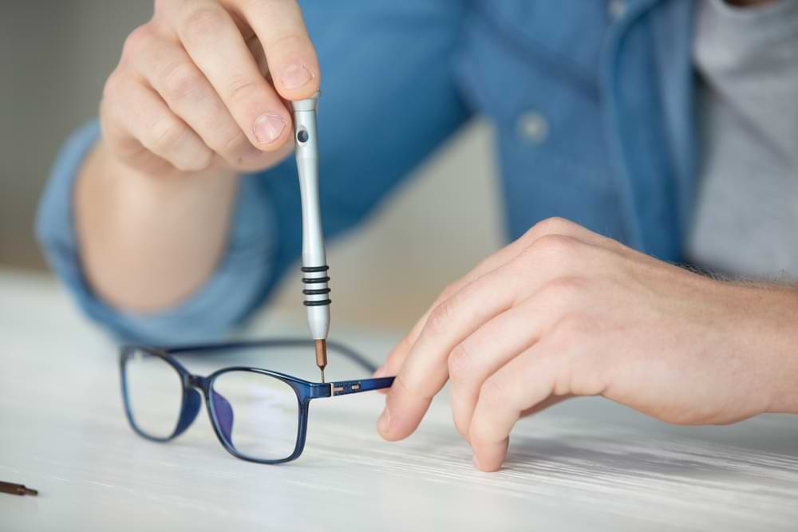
depth from camera for the eyeglasses
[cm] Tell me briefly.
It's about 60.8 centimetres away.
Along whichever side is longest, how long is the metal screwdriver shaft, in cm? Tell me briefly.
11.9 centimetres.
